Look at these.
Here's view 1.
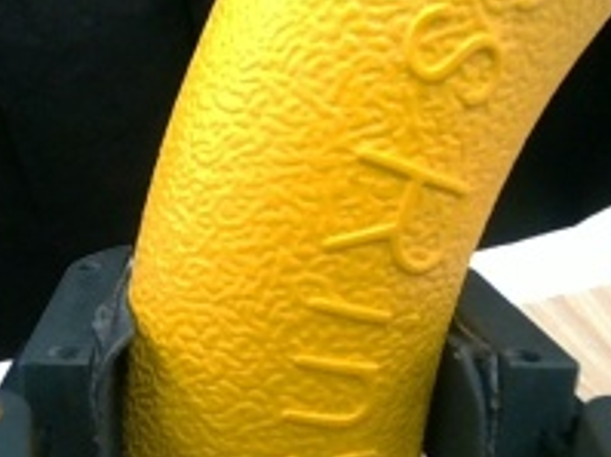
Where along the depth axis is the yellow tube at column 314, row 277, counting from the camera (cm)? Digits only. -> 7.1
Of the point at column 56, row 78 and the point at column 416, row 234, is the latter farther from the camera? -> No
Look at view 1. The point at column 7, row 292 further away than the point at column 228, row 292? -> Yes
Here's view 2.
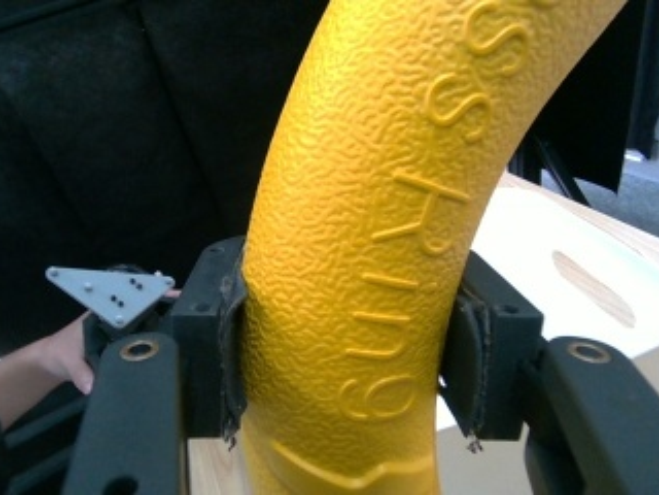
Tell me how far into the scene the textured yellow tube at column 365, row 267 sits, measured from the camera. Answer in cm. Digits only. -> 7.1
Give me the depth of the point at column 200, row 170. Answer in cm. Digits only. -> 130.2
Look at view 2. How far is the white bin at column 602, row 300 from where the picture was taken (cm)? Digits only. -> 32.5
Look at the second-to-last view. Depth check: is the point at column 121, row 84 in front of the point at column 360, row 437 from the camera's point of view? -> No
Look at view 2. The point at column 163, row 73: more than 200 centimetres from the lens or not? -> No
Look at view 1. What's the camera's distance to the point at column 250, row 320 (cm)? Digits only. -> 7.2
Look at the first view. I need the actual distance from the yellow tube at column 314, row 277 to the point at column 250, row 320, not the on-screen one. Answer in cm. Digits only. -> 0.8
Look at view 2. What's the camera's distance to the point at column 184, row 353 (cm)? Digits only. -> 7.2
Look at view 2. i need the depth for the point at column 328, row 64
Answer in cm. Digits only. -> 6.9
